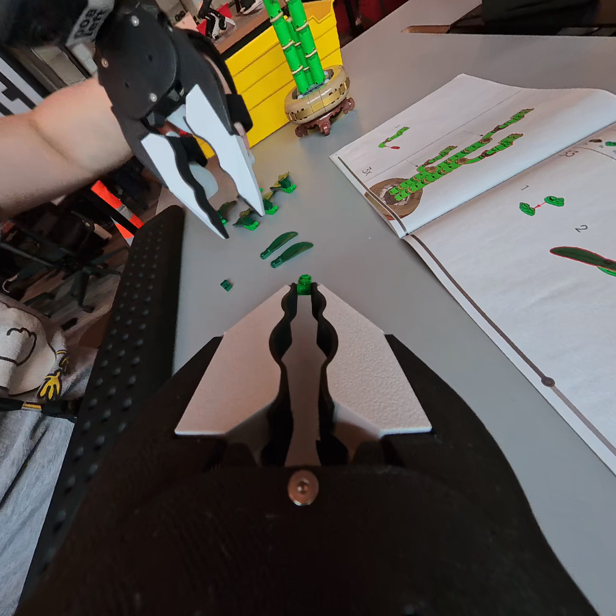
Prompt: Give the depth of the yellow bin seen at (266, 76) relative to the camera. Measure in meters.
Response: 0.418 m

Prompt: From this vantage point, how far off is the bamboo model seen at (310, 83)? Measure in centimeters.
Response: 36.6 cm

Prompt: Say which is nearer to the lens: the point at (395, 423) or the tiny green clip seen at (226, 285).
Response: the point at (395, 423)

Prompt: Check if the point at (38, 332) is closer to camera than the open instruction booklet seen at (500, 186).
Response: nope

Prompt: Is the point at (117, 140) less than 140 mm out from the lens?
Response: nope

